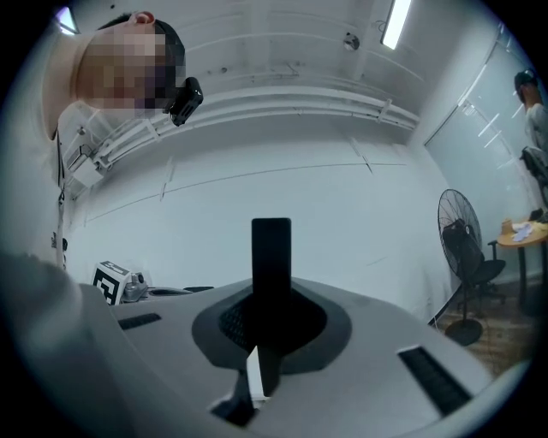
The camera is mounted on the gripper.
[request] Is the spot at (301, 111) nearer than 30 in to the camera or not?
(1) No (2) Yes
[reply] (1)
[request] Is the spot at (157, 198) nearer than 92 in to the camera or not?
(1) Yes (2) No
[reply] (1)
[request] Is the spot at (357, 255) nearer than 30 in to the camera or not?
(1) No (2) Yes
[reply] (1)
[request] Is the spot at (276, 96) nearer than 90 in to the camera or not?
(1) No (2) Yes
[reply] (2)
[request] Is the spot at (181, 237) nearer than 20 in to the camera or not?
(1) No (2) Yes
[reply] (1)
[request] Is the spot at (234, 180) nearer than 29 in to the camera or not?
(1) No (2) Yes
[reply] (1)
